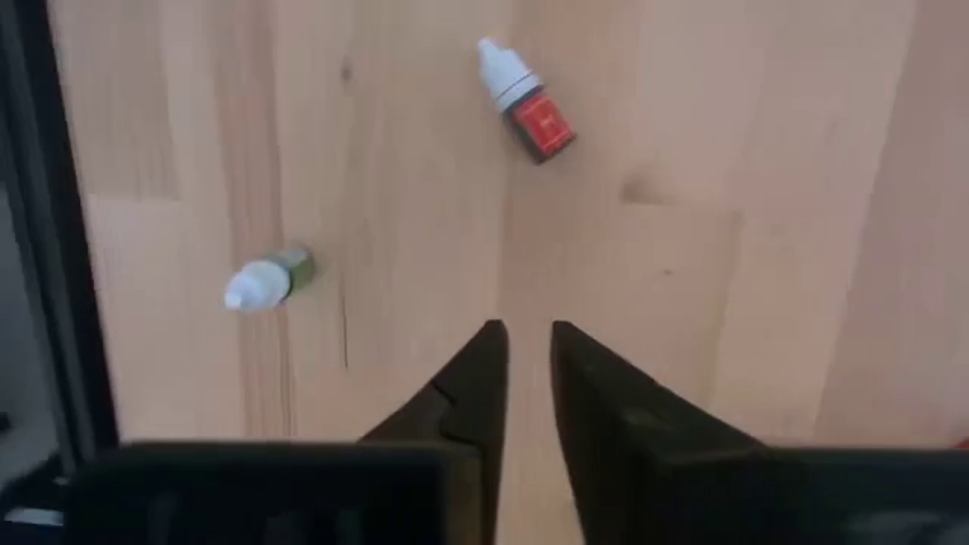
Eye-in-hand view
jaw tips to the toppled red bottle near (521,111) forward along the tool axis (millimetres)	90
